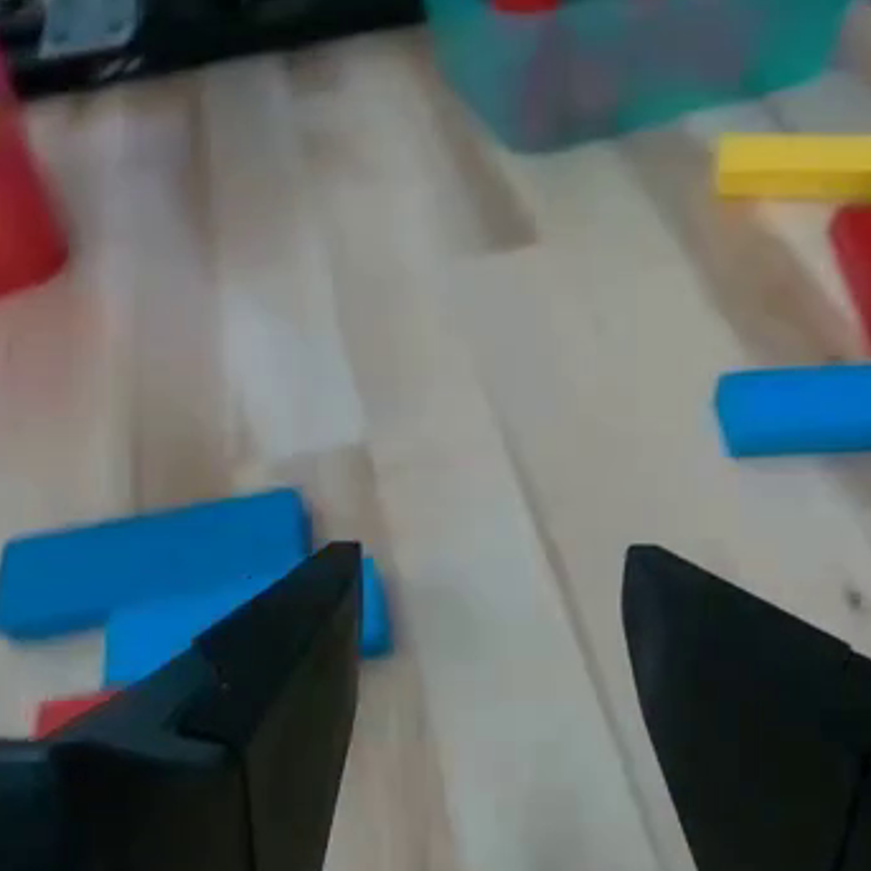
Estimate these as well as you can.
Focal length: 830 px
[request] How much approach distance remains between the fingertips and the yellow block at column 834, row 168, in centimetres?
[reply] 24.5 centimetres
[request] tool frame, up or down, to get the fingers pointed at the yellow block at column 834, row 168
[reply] Up
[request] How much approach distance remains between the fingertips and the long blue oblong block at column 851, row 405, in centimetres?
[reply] 14.1 centimetres
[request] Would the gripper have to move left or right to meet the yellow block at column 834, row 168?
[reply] Right
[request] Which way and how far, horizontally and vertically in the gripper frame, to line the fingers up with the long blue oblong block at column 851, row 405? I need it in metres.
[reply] Right by 0.120 metres, then down by 0.021 metres
